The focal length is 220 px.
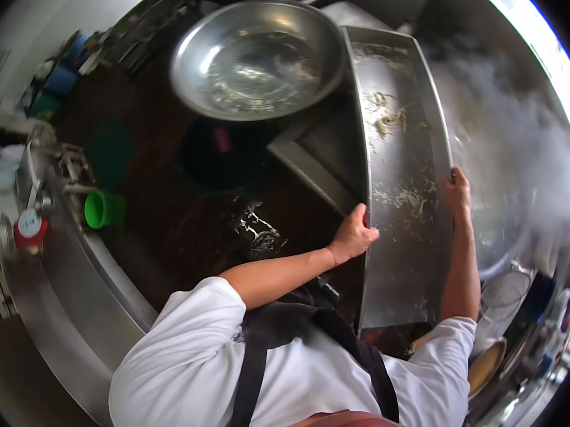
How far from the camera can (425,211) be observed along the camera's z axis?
504mm

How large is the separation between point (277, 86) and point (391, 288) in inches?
32.10

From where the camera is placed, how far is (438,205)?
1.628ft

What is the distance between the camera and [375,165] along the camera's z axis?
0.525m

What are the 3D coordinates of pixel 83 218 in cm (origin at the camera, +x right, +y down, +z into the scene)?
(-180.7, 3.6, 135.1)

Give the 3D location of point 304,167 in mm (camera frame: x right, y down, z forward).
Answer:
(61, -139, 654)

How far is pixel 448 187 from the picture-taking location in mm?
413

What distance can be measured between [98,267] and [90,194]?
91.0cm

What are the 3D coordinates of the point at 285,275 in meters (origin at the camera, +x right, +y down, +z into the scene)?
(0.001, 0.113, 0.390)

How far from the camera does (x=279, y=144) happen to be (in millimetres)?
659

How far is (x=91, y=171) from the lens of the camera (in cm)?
129.9

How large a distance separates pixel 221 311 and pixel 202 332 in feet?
0.187

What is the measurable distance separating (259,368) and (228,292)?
15.4cm

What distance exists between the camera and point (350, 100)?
58.2 cm

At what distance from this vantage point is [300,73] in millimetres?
757

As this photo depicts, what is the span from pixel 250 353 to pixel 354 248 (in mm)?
278

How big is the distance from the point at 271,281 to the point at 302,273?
0.061 metres

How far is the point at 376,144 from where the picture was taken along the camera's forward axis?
1.723 feet
